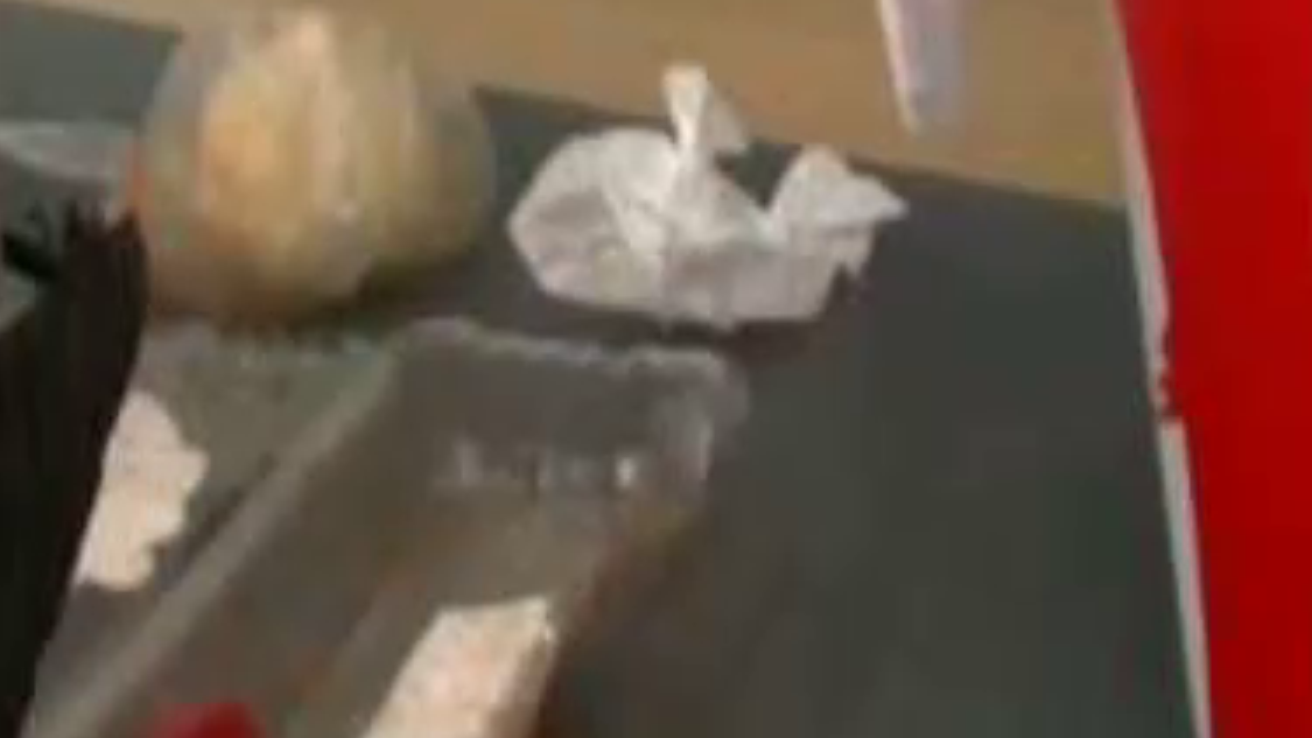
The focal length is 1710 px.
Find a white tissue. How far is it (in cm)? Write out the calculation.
Location: (631, 218)
Opposite edges: (566, 144), (822, 303)
Apparent span = √((822 − 566)² + (303 − 144)²) = 301 px
Physical span ≈ 8.3 cm
Depth = focal length × physical span / apparent span = 1710 × 8.3 / 301 = 47.2 cm
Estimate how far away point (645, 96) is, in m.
0.647
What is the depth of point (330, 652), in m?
0.390
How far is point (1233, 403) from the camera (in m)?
0.243
